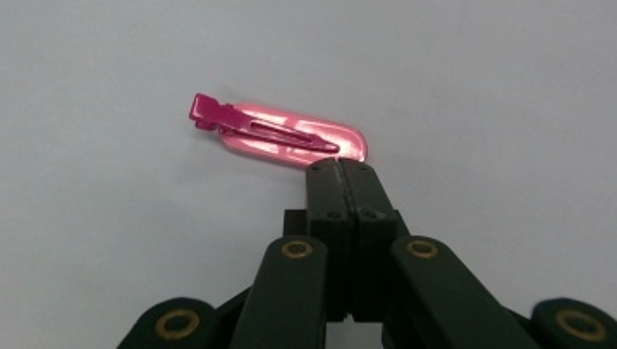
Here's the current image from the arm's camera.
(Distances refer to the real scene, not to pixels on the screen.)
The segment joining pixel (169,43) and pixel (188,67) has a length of one centimetre.
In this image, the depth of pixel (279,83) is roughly twelve centimetres.
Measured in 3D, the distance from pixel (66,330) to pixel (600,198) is sixteen centimetres.
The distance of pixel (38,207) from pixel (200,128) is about six centimetres.
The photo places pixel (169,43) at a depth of twelve centimetres.
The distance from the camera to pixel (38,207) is twelve centimetres.
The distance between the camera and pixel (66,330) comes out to eleven centimetres.
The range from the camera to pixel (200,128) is eleven centimetres.
